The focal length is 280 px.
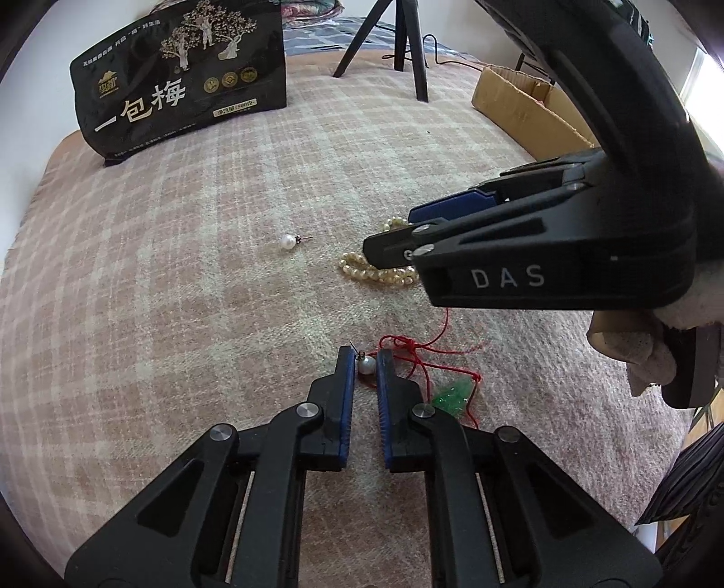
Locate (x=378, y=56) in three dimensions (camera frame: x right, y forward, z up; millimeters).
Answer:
(28, 378, 411)

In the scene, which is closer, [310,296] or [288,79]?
[310,296]

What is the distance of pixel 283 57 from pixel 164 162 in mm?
152

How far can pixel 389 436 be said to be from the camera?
0.239 ft

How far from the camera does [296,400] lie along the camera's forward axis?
114mm

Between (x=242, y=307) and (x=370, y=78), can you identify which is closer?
(x=242, y=307)

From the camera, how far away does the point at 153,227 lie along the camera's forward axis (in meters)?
0.152

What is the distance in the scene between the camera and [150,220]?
15.6cm

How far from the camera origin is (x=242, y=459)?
0.062m

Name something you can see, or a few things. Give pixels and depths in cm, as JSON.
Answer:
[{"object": "plaid blanket", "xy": [181, 272], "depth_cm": 13.8}, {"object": "loose earring", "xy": [288, 242], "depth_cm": 14.9}]

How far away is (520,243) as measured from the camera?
0.183 ft

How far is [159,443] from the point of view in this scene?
9.2 cm

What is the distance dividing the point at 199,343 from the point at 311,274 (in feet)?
0.229

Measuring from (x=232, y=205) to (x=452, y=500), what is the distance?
0.189 metres

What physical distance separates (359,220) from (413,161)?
0.262ft

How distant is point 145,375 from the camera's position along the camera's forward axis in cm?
10.7

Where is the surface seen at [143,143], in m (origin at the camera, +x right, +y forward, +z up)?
(-0.234, 0.198, 0.151)

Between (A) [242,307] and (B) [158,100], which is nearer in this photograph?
(A) [242,307]
